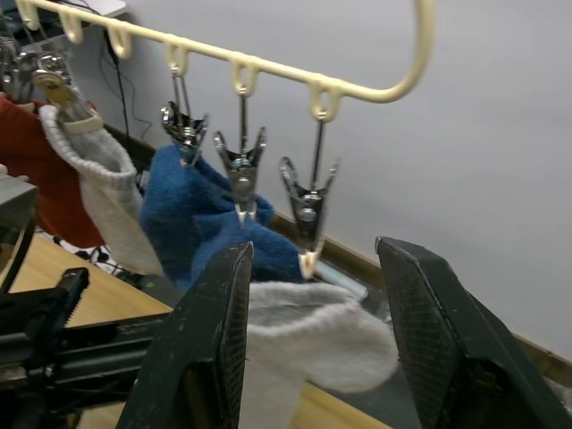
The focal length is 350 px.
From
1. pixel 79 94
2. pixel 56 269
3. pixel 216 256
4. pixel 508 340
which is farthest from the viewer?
pixel 56 269

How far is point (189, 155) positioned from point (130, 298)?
0.698 ft

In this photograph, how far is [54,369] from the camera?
0.120m

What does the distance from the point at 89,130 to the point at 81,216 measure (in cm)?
9.6

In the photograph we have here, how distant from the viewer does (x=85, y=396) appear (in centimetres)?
12.2

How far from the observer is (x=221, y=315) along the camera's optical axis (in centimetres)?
6.7

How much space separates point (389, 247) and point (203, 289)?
0.166ft

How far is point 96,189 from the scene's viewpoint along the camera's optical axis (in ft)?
0.789

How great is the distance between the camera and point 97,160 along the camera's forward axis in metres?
0.223

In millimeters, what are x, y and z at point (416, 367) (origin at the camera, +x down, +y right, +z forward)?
(34, 28, 76)

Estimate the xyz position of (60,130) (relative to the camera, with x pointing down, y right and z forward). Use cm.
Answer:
(-4.7, -13.2, 20.2)

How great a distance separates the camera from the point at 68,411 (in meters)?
0.124

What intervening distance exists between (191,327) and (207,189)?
14.1cm

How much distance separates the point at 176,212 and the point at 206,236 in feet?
0.080

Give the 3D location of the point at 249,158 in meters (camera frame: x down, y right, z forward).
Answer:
(-0.025, -0.017, 0.162)

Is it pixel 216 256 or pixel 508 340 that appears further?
pixel 216 256

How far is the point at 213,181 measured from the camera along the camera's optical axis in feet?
0.662

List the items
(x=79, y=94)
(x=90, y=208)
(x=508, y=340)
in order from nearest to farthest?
(x=508, y=340) → (x=79, y=94) → (x=90, y=208)

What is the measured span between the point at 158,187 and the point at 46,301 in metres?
0.086

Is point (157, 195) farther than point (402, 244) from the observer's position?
Yes

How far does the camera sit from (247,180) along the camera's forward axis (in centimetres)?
16.5

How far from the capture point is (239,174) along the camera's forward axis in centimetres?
16.2

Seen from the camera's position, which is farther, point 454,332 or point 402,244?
point 402,244
